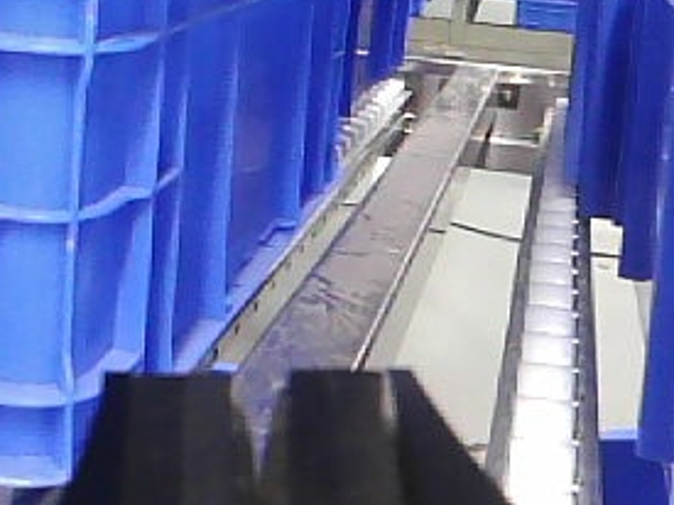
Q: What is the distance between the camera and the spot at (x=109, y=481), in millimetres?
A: roughly 95 millimetres
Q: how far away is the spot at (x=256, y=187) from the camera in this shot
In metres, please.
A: roughly 0.540 metres
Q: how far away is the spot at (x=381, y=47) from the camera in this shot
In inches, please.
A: roughly 38.5 inches
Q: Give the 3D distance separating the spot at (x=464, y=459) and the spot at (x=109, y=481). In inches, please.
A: roughly 1.1 inches
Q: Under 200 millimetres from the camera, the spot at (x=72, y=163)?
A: no
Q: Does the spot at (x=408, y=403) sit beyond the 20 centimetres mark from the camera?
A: no
